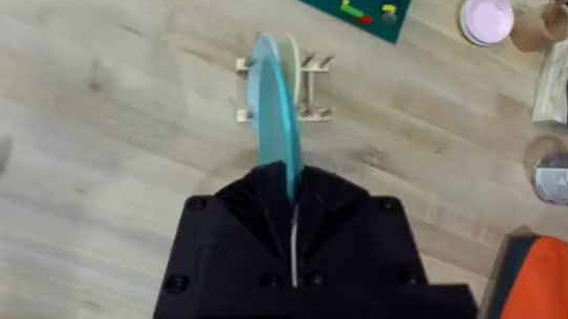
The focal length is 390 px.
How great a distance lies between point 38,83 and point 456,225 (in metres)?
0.602

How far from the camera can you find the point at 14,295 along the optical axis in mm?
471

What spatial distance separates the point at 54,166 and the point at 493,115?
621 mm

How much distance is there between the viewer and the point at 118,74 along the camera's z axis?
491 millimetres

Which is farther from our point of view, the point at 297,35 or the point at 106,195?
the point at 297,35

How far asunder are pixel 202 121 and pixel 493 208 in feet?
1.489

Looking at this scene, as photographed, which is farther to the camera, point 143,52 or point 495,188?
point 495,188

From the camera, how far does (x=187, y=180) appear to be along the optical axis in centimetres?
50.7

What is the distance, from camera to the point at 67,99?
48.1 centimetres

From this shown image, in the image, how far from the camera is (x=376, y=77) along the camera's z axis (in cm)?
55.4

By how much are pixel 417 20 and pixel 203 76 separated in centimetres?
32.6

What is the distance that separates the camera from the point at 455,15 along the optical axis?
0.578 meters

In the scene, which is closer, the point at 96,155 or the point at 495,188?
the point at 96,155

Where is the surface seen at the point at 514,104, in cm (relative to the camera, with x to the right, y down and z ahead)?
(36.2, -8.6, 59.6)

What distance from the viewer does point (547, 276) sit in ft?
1.752

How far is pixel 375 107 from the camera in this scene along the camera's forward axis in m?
0.554

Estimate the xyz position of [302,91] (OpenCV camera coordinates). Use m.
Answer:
(0.026, -0.095, 0.532)
